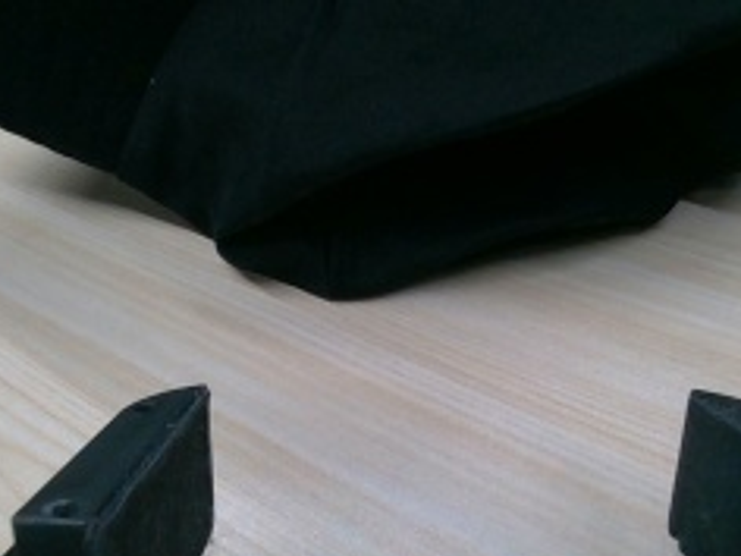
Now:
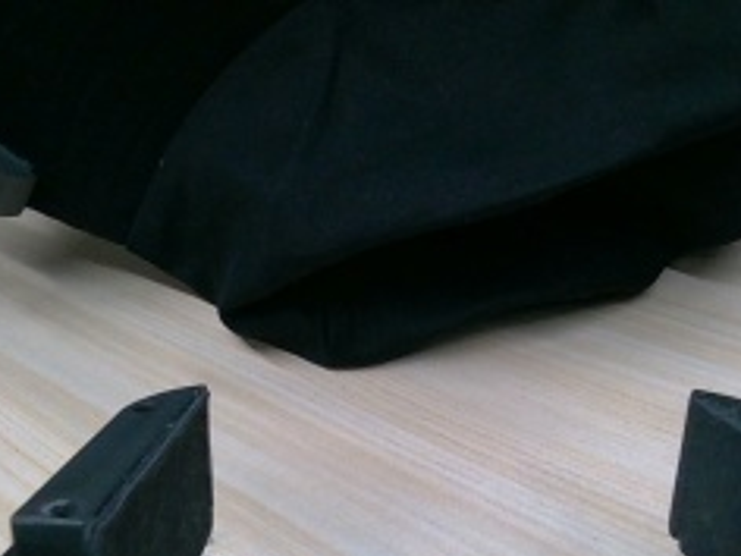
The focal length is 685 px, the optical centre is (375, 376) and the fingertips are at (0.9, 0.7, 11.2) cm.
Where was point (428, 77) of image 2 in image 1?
out of view
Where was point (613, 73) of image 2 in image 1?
out of view
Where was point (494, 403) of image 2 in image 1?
[503, 334]
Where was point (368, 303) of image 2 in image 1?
[371, 231]
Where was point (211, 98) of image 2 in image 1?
[205, 10]
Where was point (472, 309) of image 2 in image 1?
[479, 237]
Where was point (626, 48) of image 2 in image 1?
out of view
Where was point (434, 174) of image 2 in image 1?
[444, 85]
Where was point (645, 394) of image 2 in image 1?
[660, 325]
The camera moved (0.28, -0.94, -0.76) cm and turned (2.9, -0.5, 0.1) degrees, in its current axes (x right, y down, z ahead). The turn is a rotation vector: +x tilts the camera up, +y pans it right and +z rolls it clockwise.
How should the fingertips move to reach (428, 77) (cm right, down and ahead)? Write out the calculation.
Same point in image 1: out of view, so can't triangulate
Depth ~ 18.1 cm
Right of the camera = (x - centre x) * depth / focal length = (428 - 375) * 18.1 / 685 = 1.4 cm
Down from the camera = (y - centre y) * depth / focal length = (77 - 376) * 18.1 / 685 = -7.9 cm
Offset = (right, down, depth) - fingertips = (1.4, -7.9, 18.1) - (0.9, 0.7, 11.2) = (0.5, -8.6, 6.9) cm
Is that point where the fingertips would close? no
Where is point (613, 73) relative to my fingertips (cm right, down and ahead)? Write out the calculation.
Same point in image 1: out of view, so can't triangulate
Depth ~ 17.1 cm
Right of the camera = (x - centre x) * depth / focal length = (613 - 375) * 17.1 / 685 = 5.9 cm
Down from the camera = (y - centre y) * depth / focal length = (73 - 376) * 17.1 / 685 = -7.6 cm
Offset = (right, down, depth) - fingertips = (5.9, -7.6, 17.1) - (0.9, 0.7, 11.2) = (5.0, -8.3, 5.9) cm
Is that point where the fingertips would close? no
